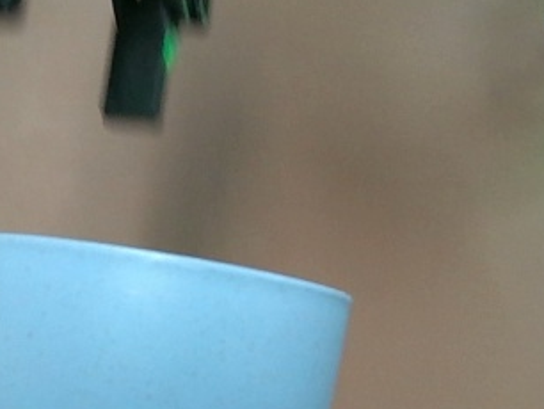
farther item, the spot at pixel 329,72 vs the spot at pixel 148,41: the spot at pixel 329,72
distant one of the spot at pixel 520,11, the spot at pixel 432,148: the spot at pixel 520,11
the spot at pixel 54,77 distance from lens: 702 mm
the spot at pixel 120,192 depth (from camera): 630 mm
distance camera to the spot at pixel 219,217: 642 mm
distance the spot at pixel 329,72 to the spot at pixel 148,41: 499 mm
